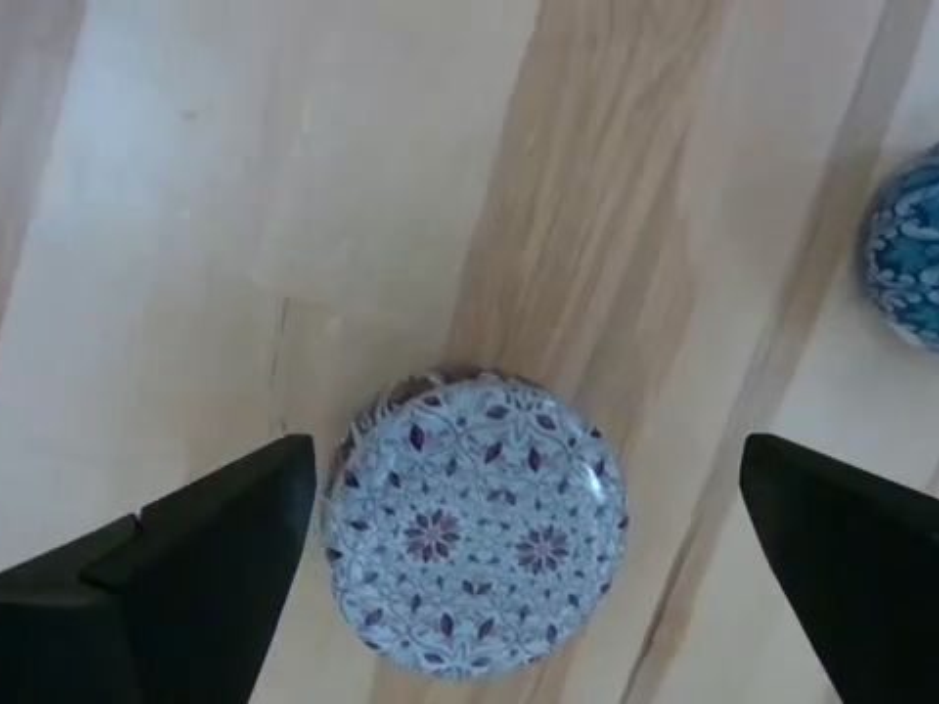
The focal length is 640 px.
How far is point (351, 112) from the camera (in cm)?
14.0
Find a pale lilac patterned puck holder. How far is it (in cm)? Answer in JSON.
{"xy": [478, 509], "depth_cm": 11.5}
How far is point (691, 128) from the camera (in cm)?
16.1
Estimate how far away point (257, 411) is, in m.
0.14
